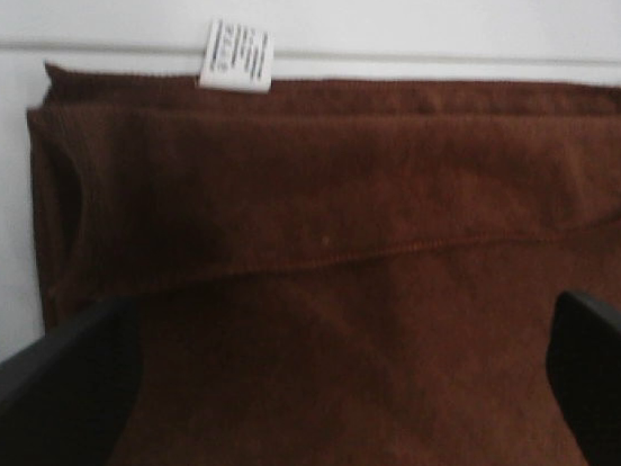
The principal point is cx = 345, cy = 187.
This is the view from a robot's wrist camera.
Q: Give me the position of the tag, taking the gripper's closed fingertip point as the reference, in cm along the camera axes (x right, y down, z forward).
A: (-4.3, -8.4, 9.8)
